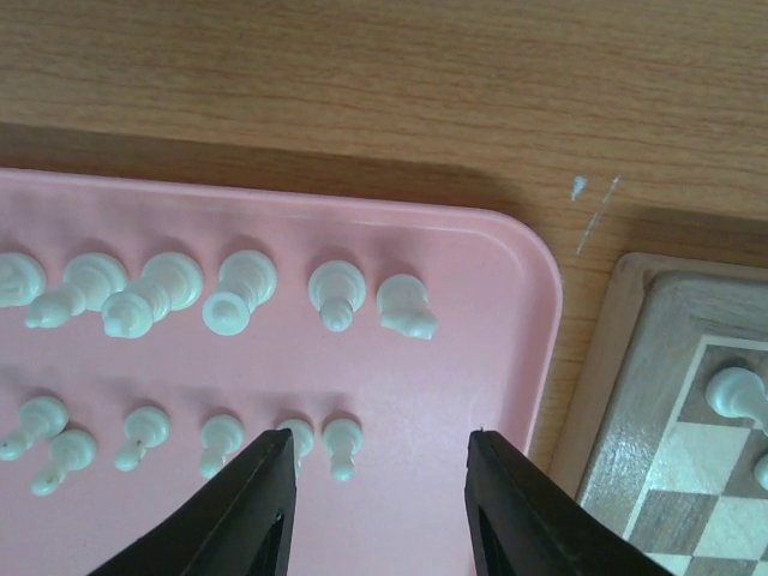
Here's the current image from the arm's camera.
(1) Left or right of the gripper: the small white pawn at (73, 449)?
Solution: The small white pawn at (73, 449) lies to the gripper's left.
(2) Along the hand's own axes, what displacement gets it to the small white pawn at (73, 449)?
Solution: The fingertips will meet the small white pawn at (73, 449) after a gripper-frame move of 11.4cm left, 5.4cm down and 5.8cm forward.
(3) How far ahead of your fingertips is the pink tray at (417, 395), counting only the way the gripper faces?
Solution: Looking down the gripper's axis, the fingertips are behind the pink tray by 7.6cm.
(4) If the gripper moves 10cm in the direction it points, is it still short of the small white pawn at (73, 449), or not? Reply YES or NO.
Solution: NO
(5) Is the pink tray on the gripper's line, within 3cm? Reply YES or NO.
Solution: NO
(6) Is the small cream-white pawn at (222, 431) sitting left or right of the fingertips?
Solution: Horizontally, the small cream-white pawn at (222, 431) is offset from the gripper to the left.
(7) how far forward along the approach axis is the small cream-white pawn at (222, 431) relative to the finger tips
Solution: Along the gripper's pointing direction, the small cream-white pawn at (222, 431) lies ahead of the fingertips by 6.3cm.
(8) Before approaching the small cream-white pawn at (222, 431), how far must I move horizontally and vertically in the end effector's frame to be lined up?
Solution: To line the gripper up with the small cream-white pawn at (222, 431) in its own frame, it should move 5.9cm left and 4.9cm down.
